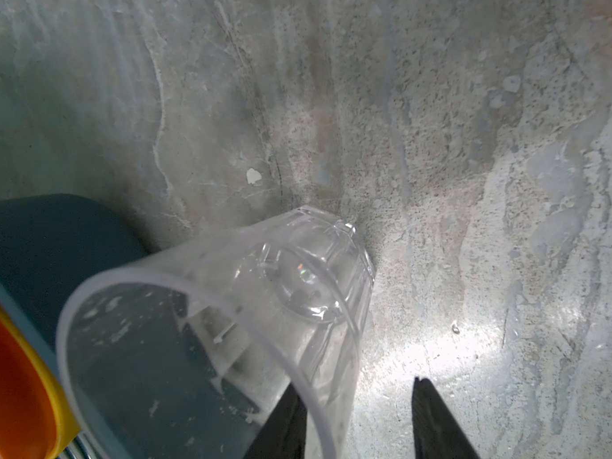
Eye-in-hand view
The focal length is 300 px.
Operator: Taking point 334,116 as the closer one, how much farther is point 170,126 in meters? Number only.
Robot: 0.039
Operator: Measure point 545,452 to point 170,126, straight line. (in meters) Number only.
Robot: 0.255
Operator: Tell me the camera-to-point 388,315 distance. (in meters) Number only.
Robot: 0.153
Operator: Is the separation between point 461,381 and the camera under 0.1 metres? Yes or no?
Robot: no
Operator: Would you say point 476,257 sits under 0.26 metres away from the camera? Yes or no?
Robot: yes
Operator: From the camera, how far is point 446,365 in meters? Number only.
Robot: 0.148
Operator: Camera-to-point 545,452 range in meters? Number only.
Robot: 0.139
